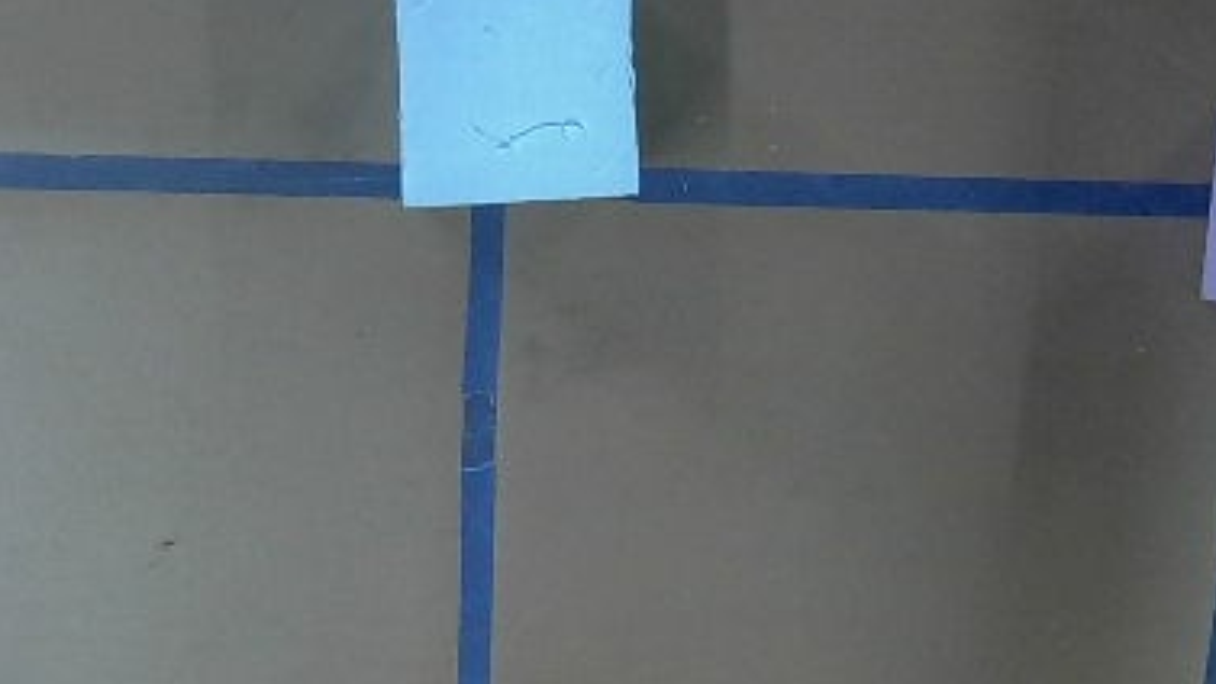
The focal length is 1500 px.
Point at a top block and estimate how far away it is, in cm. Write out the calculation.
Position in the image: (514, 43)
Opposite edges: (401, 79), (629, 72)
Apparent size = sqrt((629 - 401)^2 + (79 - 72)^2) = 228 px
Physical size: about 5.6 cm
Distance = focal length * physical size / apparent size = 1500 * 5.6 / 228 = 36.8 cm
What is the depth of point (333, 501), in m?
0.452
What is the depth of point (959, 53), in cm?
43.0
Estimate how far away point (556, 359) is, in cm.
44.5
